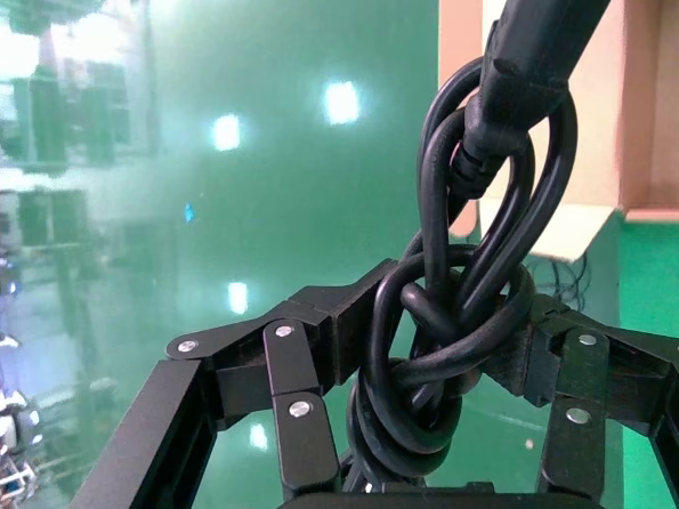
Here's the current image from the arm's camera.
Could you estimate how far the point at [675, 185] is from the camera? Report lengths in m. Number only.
0.366
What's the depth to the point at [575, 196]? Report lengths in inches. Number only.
14.5
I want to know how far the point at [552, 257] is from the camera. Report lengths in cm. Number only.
38.8
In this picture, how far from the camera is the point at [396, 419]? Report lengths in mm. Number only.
134
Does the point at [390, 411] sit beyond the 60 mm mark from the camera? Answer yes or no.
Yes
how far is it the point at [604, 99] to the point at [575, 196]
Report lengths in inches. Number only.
2.9
